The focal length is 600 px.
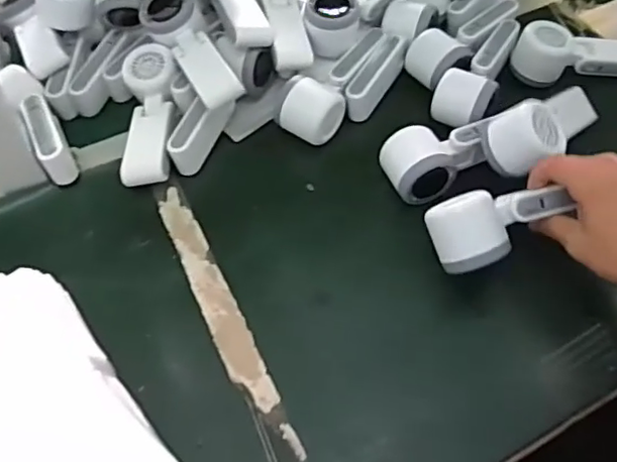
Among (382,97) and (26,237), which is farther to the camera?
(382,97)

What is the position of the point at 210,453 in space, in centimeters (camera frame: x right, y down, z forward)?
(-6.8, 15.5, 46.2)

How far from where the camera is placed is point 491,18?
0.652 metres

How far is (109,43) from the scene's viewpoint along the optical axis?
65.9 centimetres

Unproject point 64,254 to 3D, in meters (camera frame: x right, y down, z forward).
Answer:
(-0.211, 0.017, 0.547)

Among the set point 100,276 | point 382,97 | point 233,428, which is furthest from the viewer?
point 382,97

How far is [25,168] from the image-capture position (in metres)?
0.602

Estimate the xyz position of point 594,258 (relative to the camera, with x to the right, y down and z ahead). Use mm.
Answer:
(218, 20, 452)

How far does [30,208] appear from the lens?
57.3 centimetres

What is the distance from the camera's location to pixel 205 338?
1.670ft

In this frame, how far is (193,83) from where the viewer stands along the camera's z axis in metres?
0.582

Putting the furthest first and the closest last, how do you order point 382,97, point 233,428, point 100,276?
point 382,97 > point 100,276 > point 233,428

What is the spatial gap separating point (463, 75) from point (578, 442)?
0.461 m

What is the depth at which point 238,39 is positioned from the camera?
1.949ft

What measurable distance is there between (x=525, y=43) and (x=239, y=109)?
1.041 feet

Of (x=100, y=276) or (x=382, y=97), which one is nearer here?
(x=100, y=276)

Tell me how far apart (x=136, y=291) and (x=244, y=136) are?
0.187m

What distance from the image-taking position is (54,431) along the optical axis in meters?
0.440

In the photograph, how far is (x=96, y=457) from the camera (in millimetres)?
428

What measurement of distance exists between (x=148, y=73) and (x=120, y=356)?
283 mm

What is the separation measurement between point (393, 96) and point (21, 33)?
423 millimetres

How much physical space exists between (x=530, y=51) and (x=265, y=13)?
11.39 inches
